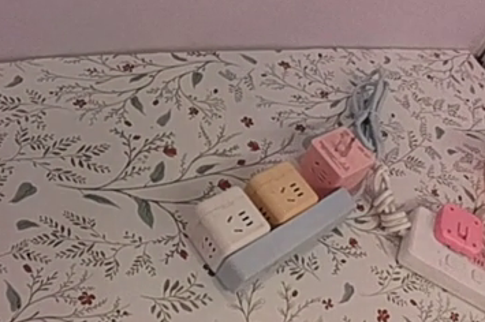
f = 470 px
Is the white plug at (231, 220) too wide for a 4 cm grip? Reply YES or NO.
YES

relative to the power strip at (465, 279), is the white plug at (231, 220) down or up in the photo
Up

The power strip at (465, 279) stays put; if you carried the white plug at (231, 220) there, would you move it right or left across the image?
Right

